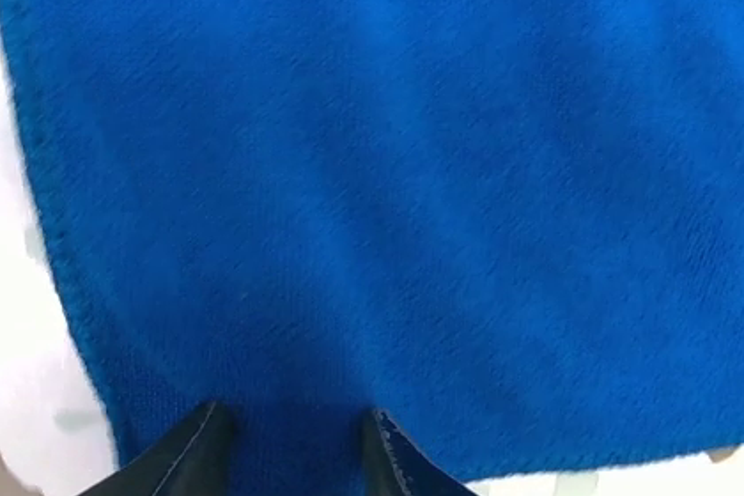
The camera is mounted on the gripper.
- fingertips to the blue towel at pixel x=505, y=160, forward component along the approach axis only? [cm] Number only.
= 3.9
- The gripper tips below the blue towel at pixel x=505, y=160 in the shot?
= yes
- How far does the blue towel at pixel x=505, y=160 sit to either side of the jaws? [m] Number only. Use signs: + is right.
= 0.045
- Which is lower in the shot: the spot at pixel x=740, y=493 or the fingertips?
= the spot at pixel x=740, y=493
